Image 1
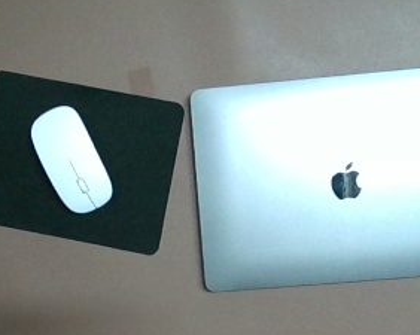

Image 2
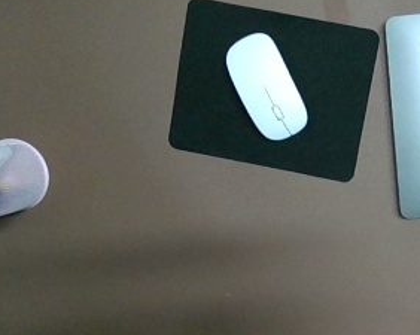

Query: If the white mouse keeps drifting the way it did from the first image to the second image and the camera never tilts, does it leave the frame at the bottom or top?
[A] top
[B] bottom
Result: A
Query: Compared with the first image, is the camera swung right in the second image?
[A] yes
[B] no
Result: B
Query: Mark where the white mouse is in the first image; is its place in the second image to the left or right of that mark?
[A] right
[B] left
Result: A
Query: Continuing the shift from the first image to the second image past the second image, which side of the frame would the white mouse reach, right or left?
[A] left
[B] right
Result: B
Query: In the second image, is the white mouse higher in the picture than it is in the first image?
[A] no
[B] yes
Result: B
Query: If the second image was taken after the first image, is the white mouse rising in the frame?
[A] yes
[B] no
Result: A
